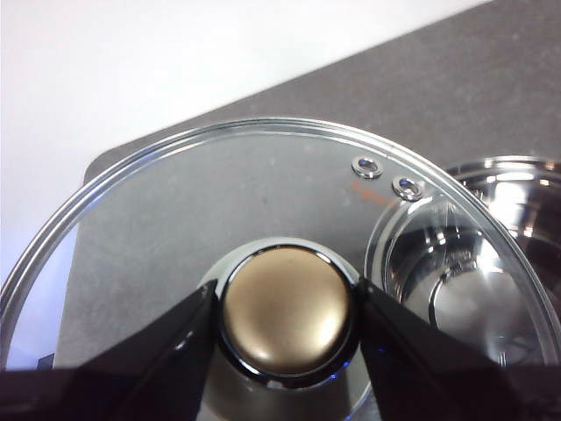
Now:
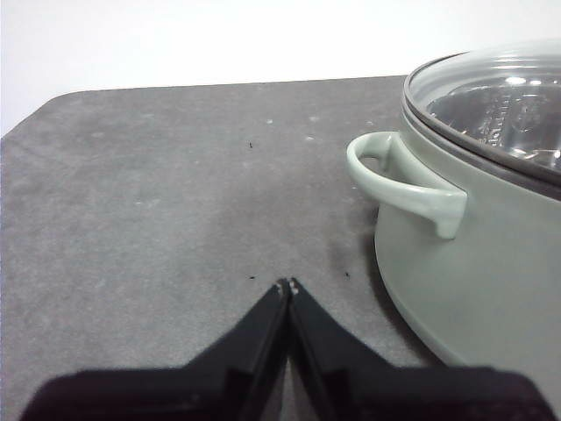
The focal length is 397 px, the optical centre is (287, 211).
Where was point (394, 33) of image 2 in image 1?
[361, 14]
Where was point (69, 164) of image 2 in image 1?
[140, 259]
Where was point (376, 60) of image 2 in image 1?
[351, 42]
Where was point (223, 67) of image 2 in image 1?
[215, 96]
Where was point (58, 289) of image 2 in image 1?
hidden
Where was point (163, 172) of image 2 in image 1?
[209, 252]
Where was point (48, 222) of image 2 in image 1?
hidden
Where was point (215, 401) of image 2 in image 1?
on the gripper
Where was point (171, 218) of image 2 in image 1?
hidden
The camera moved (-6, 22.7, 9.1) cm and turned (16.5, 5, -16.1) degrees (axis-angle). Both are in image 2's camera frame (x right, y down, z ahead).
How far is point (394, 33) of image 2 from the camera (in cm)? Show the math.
Match in image 1: (361, 14)
Lens distortion: small
With the camera's turn undone = (361, 14) rotated by (-16.5, -5, 16.1) degrees = (353, 162)
Disparity in y = 162 - 33 = 129 px
Pixels from centre = 162 - 211 = -49 px
Depth = (focal length * move down - pixels from centre * move ahead) / disparity = (397 * 22.7 - (-49) * 9.1) / 129 = (9011.9 - (-445.9)) / 129 = 9457.8 / 129 = 73.3 cm
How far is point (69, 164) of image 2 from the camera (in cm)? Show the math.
Match in image 1: (140, 259)
Lens distortion: small
With the camera's turn undone = (140, 259) rotated by (-16.5, -5, 16.1) degrees = (63, 331)
Disparity in y = 331 - 164 = 167 px
Pixels from centre = 331 - 211 = 120 px
Depth = (focal length * move down - pixels from centre * move ahead) / disparity = (397 * 22.7 - 120 * 9.1) / 167 = (9011.9 - 1092) / 167 = 7919.9 / 167 = 47.4 cm
